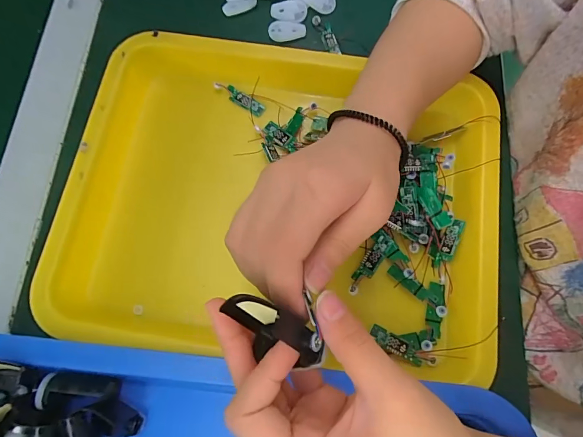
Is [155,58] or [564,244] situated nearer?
[564,244]

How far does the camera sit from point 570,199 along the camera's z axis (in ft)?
0.76

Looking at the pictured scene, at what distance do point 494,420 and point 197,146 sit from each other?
11.70 inches

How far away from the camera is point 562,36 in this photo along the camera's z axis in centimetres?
22.2

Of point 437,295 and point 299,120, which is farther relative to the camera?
point 299,120

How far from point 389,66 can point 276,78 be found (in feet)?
0.36

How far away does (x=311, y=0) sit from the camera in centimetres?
35.8

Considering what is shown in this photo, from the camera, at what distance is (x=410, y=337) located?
0.893ft

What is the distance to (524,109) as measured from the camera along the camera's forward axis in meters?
0.28

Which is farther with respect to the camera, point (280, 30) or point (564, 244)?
point (280, 30)

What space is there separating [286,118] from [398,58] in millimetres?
109

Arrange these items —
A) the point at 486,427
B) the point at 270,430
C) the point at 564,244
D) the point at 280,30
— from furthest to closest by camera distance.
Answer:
the point at 280,30, the point at 564,244, the point at 486,427, the point at 270,430

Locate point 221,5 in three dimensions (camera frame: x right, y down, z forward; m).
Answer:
(-0.070, -0.215, 0.360)

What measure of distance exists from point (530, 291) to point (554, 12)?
205mm

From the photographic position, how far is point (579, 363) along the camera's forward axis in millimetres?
261

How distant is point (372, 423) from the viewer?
0.14 metres

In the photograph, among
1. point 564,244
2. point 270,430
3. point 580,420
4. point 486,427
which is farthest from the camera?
point 580,420

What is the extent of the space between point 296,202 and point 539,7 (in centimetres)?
20.6

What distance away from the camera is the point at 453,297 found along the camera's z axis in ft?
0.90

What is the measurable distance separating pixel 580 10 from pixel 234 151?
0.25 m

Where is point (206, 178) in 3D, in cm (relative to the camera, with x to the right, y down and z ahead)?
(-7.4, -3.5, 31.1)

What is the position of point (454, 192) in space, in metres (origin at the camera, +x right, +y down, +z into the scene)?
(0.133, -0.021, 0.292)

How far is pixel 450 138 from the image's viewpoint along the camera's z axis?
0.30 meters
